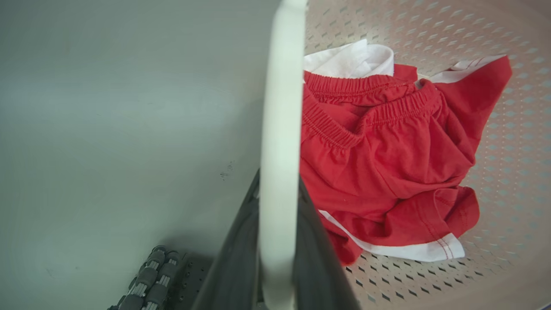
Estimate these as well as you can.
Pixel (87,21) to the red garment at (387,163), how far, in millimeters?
296

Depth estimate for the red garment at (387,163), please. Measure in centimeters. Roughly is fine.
19

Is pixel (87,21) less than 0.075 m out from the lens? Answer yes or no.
No.

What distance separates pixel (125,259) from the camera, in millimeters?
204

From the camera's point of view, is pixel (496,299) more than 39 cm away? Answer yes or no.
No.

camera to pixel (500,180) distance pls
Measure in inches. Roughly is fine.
9

